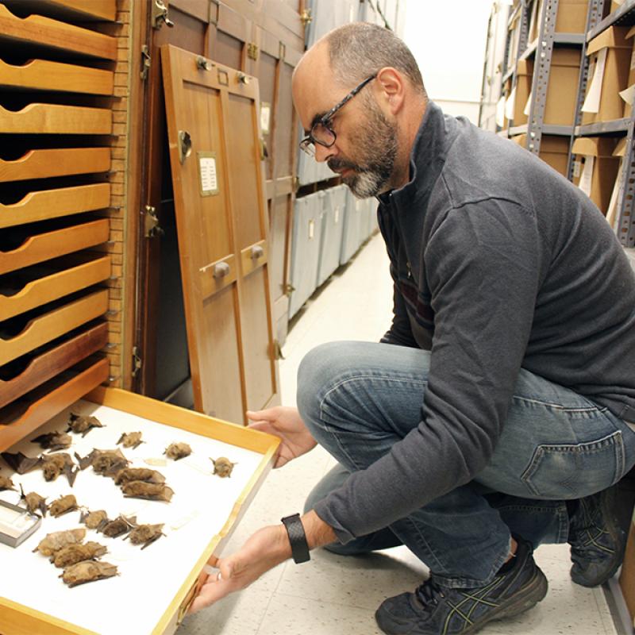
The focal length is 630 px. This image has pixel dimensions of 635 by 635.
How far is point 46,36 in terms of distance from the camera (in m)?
1.12

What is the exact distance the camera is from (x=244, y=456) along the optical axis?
1391mm

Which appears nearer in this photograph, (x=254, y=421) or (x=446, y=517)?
(x=446, y=517)

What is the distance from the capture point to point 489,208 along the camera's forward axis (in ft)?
3.16

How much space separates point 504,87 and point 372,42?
15.5 feet

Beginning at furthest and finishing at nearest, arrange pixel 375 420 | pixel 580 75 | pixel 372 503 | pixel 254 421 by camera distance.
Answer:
pixel 580 75
pixel 254 421
pixel 375 420
pixel 372 503

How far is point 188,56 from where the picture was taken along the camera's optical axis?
150cm

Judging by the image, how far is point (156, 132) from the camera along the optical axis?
1471 millimetres

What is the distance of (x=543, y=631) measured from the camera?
4.37 ft

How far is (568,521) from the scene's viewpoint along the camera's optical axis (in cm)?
139

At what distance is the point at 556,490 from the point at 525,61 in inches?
140

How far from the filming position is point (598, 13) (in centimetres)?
292

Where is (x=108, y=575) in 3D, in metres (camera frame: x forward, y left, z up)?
(0.99, 0.33, -0.40)

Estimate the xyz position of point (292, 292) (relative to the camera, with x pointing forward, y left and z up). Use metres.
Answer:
(3.20, 0.13, 0.13)

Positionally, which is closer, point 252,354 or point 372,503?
point 372,503

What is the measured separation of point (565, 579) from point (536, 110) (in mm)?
2519

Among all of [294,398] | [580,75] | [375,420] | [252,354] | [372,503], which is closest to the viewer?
[372,503]

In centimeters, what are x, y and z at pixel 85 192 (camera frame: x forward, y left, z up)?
(130, 48, 26)

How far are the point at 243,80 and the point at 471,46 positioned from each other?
7.77 m

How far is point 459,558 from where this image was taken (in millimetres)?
1240

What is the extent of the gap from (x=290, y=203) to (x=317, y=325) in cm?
85

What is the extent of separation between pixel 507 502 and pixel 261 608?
575 millimetres

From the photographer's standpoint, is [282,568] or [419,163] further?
[282,568]
